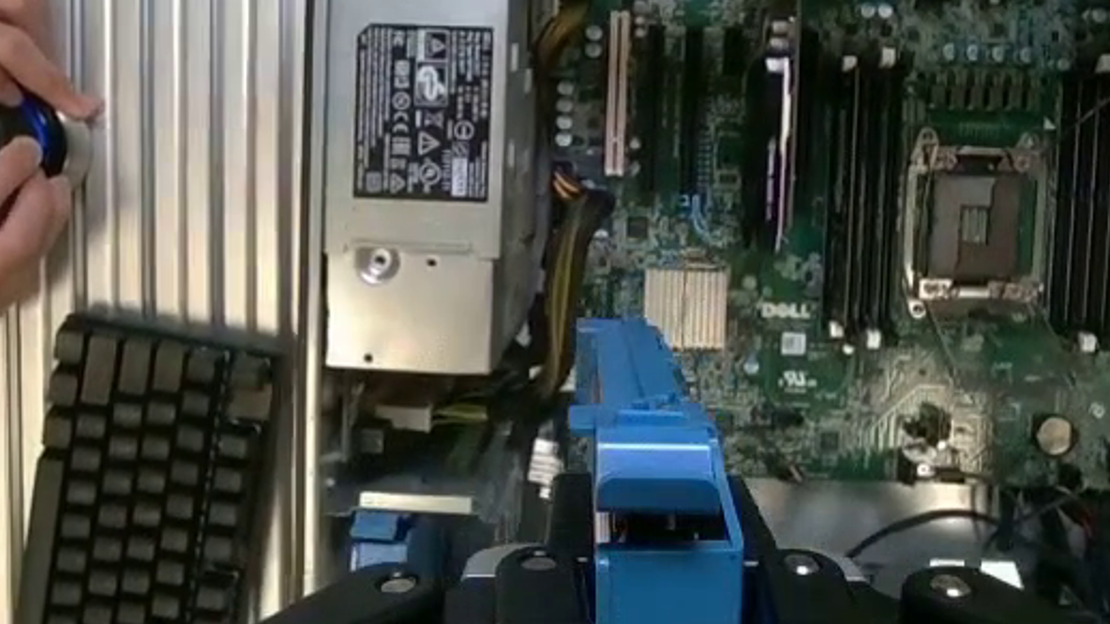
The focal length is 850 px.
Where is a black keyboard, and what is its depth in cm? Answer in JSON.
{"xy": [138, 530], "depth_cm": 46.5}
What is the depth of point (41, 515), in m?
0.460
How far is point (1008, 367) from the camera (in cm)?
46.2
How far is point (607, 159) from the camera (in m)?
0.444
